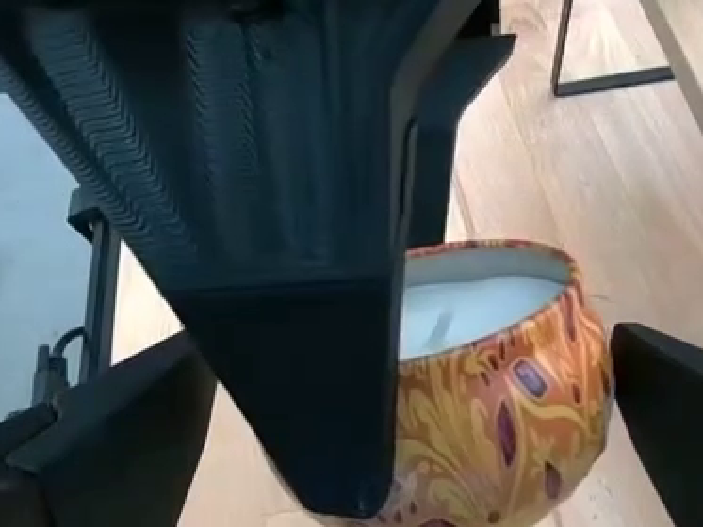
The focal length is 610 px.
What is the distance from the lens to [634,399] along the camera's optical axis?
0.099 m

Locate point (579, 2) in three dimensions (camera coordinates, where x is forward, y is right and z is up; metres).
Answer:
(0.450, 0.172, 0.196)

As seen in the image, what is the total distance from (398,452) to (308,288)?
0.030m

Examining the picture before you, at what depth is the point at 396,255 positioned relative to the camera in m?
0.069

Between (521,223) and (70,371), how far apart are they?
28.6cm

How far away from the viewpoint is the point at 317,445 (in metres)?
0.082

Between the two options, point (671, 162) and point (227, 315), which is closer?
point (227, 315)

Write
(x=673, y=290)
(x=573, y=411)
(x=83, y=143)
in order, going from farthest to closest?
(x=673, y=290)
(x=573, y=411)
(x=83, y=143)

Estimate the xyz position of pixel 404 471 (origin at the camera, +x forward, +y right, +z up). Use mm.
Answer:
(86, 7, -29)

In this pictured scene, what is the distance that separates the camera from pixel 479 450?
0.277 feet

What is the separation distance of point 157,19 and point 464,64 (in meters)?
0.089

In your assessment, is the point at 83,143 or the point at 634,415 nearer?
the point at 83,143

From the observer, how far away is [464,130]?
1.342ft

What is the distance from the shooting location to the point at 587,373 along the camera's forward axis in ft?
0.301

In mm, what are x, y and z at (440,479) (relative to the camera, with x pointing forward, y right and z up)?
(85, 12, -30)

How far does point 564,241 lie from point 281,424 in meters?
0.306

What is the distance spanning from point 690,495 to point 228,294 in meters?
0.070

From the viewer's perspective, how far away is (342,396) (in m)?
0.077

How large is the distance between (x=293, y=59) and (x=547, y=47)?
1.390ft

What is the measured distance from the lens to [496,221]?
0.370 meters

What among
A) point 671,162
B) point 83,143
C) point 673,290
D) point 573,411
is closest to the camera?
point 83,143

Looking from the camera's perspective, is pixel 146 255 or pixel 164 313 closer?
pixel 146 255

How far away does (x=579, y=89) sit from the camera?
1.342 ft
